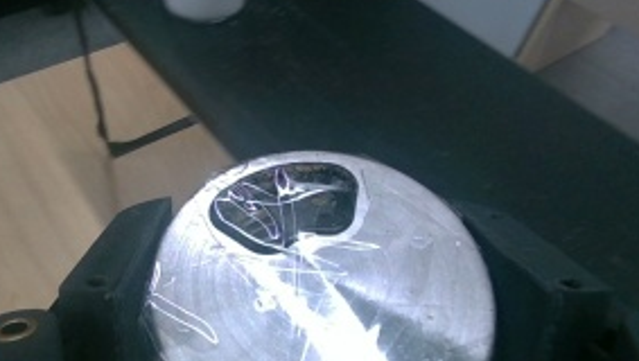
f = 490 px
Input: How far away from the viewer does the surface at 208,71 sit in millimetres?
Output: 374 mm
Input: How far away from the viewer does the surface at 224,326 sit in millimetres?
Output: 76 mm
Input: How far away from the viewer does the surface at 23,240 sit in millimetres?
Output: 526 mm
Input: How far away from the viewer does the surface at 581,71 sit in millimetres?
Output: 2029 mm
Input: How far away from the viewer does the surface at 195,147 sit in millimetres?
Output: 668 mm
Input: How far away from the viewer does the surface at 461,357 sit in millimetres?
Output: 77 mm
